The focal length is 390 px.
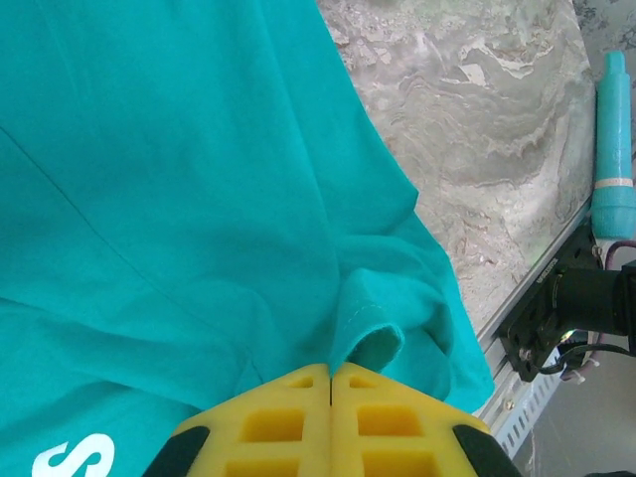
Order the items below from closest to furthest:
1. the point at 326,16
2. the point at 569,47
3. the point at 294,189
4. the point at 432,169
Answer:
the point at 294,189, the point at 326,16, the point at 432,169, the point at 569,47

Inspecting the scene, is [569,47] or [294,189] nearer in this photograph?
[294,189]

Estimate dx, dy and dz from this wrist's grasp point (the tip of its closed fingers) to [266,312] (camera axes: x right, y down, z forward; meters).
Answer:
(-0.033, 0.007, 0.131)

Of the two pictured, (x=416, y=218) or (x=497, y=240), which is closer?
(x=416, y=218)

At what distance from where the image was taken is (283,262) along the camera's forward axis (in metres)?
0.229

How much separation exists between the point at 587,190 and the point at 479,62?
0.231 meters

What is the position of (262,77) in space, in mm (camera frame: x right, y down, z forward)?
(-36, -98, 236)

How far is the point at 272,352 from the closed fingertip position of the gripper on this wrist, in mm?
136

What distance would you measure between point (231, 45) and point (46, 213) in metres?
0.135

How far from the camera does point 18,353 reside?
0.565 feet

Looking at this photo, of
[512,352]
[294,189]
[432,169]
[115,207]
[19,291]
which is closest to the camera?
[19,291]

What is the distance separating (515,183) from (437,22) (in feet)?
0.559

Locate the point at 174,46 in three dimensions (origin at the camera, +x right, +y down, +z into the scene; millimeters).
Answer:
(-81, -105, 211)

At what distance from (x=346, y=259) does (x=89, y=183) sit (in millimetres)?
150

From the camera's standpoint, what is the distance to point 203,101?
21.8 centimetres

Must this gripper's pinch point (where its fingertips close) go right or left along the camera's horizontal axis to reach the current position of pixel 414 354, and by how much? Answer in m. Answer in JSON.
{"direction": "right", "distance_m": 0.063}

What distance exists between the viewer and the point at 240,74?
0.753ft

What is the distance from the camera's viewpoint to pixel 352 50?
0.283 metres

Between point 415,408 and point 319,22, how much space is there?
0.263 meters

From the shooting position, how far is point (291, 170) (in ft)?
0.762

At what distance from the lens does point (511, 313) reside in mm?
377

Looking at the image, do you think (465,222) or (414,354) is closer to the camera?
(414,354)

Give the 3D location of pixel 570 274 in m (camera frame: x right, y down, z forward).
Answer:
(0.253, 0.036, 0.394)

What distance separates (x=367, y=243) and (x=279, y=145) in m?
0.085

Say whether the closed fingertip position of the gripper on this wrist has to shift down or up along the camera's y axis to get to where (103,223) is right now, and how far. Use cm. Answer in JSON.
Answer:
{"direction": "up", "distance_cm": 4.3}

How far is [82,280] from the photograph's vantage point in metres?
0.183

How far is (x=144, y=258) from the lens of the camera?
0.657 ft
